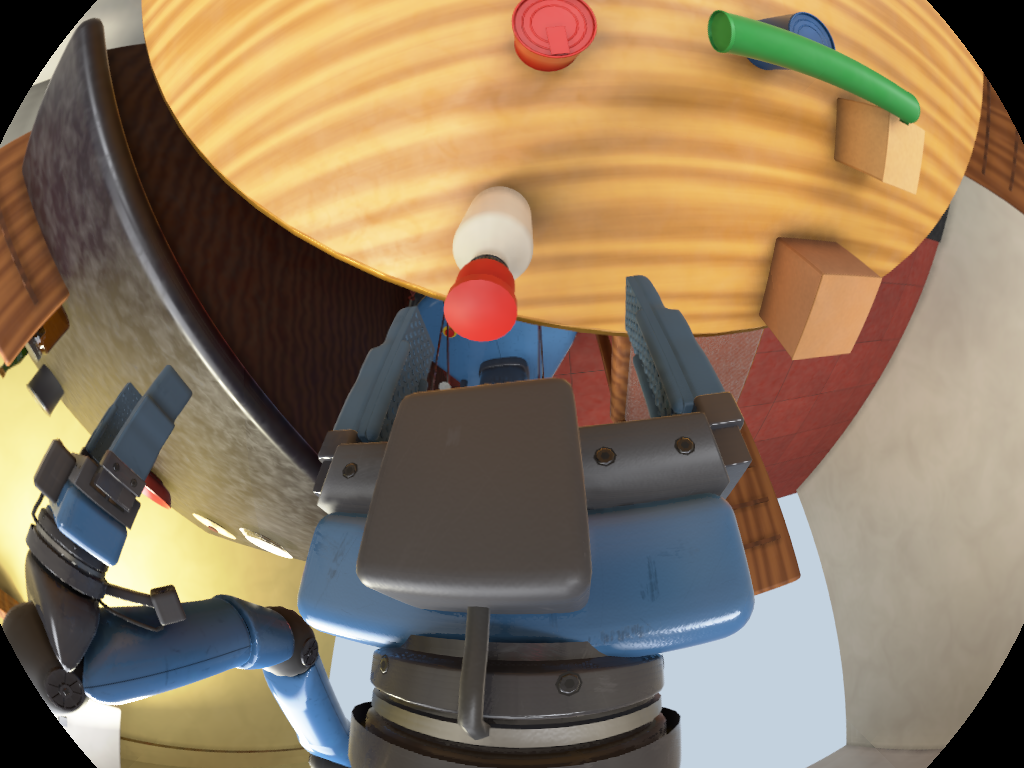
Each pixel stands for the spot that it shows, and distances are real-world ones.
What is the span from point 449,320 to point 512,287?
4.6 centimetres

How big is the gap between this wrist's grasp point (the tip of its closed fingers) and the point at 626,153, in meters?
0.27

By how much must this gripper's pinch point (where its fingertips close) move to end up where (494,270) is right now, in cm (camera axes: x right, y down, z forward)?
(-1.6, -3.8, 4.8)

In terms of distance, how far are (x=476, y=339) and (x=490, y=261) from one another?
0.05 metres

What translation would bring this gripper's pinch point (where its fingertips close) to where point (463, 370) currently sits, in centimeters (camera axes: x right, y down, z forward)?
(-18.3, -1.7, 108.4)

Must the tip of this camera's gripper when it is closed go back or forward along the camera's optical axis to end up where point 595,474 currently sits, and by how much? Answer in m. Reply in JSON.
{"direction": "back", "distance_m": 0.089}

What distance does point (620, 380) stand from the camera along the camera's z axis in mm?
949

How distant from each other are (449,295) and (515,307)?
0.04 m

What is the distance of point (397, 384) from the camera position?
125 millimetres

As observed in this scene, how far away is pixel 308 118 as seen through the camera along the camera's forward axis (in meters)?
0.24

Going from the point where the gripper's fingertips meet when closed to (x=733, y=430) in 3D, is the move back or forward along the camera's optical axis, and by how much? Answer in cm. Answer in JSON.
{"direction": "back", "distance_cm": 7.9}

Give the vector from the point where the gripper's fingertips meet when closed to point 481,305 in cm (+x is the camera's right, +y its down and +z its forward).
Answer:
(-2.3, -1.2, 3.5)

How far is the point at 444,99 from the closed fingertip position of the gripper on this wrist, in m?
0.28

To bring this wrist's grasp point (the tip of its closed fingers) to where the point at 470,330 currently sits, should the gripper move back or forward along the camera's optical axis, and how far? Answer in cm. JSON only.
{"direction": "forward", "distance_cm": 4.9}

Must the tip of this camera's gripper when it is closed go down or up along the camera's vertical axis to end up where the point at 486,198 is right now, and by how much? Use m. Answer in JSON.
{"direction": "up", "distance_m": 0.137}

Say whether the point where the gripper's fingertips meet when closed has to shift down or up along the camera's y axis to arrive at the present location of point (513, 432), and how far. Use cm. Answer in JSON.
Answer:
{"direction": "down", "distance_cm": 3.9}

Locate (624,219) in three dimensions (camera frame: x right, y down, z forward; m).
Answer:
(0.126, -0.185, 0.338)

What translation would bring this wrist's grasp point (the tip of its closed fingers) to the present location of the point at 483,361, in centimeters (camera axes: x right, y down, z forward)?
(-10.6, -4.8, 105.1)

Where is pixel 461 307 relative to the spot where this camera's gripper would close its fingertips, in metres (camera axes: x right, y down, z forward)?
(-0.034, -0.012, 0.037)

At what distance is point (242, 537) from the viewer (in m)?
1.22
